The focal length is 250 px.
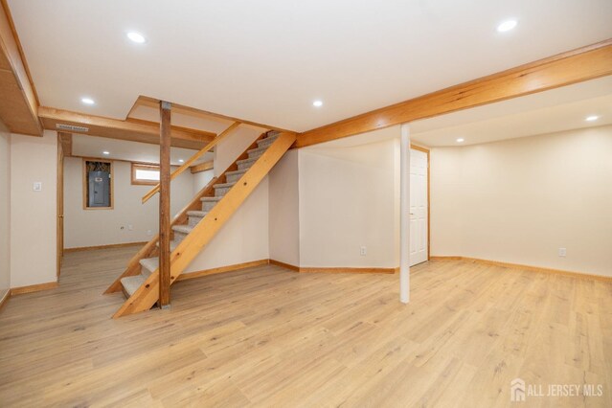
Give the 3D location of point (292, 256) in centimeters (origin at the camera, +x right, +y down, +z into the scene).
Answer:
(-25, 96, 467)

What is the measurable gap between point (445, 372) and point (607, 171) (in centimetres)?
440

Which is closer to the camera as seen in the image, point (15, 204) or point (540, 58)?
point (540, 58)

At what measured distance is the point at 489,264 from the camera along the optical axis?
4.87 m

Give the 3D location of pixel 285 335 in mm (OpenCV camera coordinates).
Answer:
(-190, 1236, 2385)

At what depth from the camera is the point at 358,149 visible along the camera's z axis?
177 inches

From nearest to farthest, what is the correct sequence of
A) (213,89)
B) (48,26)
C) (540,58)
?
1. (48,26)
2. (540,58)
3. (213,89)

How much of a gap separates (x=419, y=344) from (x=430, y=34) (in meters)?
2.45

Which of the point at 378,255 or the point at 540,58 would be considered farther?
the point at 378,255

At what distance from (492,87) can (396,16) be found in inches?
53.9

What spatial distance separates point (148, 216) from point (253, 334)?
6.55 metres

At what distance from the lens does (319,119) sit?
141 inches

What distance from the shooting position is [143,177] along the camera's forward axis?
7.41 meters

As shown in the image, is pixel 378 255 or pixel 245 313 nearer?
pixel 245 313

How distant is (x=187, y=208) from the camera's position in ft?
13.8

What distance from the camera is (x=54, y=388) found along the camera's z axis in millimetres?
1728

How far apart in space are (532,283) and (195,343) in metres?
4.65

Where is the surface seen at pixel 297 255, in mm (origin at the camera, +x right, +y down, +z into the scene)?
(-157, 921, 4568)

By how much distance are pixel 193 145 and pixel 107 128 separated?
51.7 inches

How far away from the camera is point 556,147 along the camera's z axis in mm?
4262

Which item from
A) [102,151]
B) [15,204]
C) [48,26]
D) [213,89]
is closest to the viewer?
[48,26]

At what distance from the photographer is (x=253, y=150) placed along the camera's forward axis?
16.0ft

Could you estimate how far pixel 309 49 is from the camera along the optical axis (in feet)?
6.26
